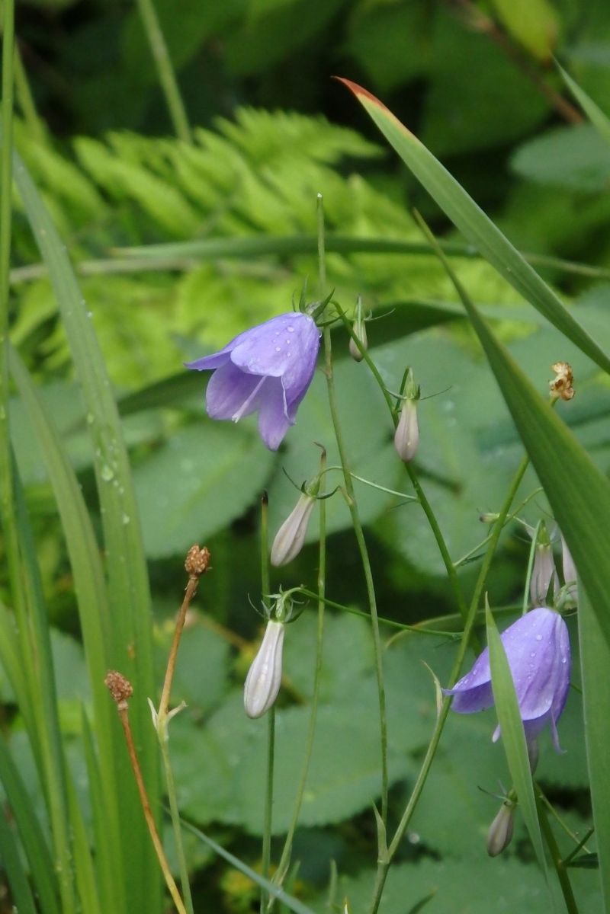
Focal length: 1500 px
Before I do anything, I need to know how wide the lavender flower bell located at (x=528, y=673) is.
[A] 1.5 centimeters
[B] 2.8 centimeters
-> [A] 1.5 centimeters
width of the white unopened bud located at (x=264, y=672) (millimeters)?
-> 5 millimeters
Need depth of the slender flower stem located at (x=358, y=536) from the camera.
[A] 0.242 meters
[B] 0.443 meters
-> [A] 0.242 meters
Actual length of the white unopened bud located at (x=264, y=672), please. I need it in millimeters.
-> 16 millimeters
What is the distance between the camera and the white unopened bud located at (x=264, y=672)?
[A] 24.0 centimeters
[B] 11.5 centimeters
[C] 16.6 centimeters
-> [A] 24.0 centimeters
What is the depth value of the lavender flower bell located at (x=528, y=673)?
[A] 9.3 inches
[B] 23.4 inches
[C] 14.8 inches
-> [A] 9.3 inches
